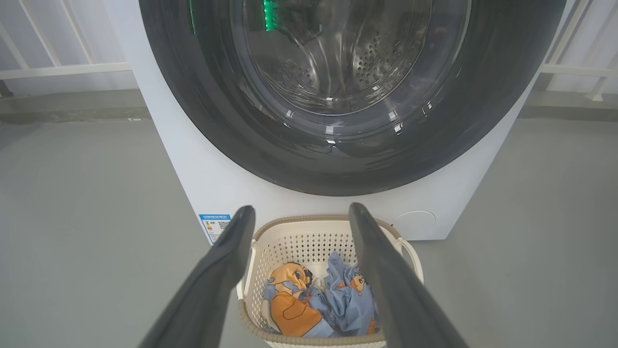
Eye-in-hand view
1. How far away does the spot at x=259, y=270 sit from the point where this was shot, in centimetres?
Roughly 44.5 centimetres.
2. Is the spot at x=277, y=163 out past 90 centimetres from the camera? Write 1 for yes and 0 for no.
0
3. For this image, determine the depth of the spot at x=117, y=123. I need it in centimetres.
About 105.2 centimetres.
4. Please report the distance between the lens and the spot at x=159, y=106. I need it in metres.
Maybe 0.346 metres.
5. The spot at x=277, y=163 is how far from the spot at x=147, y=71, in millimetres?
Close to 217 millimetres.
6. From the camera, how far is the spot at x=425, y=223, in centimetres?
Roughly 53.0 centimetres.
